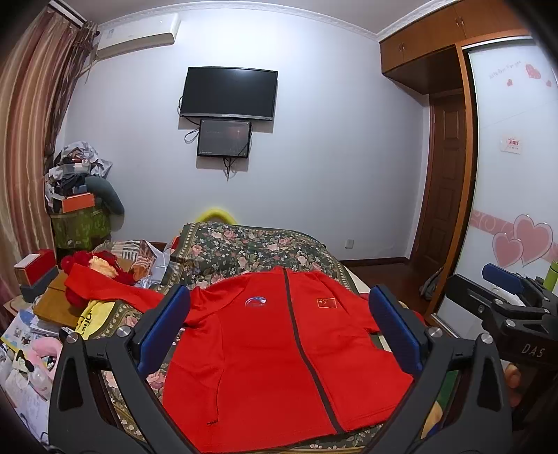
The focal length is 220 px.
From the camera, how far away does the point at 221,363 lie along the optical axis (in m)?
0.362

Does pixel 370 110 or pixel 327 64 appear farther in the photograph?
pixel 370 110

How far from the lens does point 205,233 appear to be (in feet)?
2.853

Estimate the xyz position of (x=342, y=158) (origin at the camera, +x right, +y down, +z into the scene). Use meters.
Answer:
(0.549, -0.581, 1.739)

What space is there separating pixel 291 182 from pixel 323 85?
0.906 metres

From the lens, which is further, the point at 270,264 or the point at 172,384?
the point at 270,264

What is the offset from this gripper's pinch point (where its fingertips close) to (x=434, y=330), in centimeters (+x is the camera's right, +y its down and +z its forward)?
(6.5, 0.9, -6.7)

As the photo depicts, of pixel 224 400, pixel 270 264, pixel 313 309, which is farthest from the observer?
pixel 270 264

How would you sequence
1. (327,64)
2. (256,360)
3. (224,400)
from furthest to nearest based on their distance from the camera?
(327,64), (256,360), (224,400)

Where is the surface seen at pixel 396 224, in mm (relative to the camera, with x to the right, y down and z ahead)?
(1257, -15, 2065)

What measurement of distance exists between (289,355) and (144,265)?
92.0 cm

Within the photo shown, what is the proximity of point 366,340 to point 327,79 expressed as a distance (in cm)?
187.8

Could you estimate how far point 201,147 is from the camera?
4.662 ft

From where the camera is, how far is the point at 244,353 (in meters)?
0.388

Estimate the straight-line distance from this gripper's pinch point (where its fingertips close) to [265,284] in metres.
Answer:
0.533

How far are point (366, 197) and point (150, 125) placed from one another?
1.995 metres

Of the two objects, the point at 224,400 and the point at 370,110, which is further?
the point at 370,110

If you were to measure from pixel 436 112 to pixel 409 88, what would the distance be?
1.280 feet

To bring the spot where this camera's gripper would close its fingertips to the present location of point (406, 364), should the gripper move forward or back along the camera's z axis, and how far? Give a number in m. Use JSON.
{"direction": "back", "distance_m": 0.066}

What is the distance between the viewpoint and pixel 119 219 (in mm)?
1487

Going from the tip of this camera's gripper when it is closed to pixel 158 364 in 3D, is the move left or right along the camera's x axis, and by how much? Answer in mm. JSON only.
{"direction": "left", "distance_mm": 53}

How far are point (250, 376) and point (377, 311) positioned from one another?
33.1 cm

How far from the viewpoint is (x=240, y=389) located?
0.280 m

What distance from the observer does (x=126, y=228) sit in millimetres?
1525

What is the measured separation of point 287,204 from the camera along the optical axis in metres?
1.761

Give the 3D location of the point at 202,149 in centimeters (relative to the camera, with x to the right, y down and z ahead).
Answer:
(-56.0, -55.3, 142.6)

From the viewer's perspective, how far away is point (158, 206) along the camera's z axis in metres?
1.544
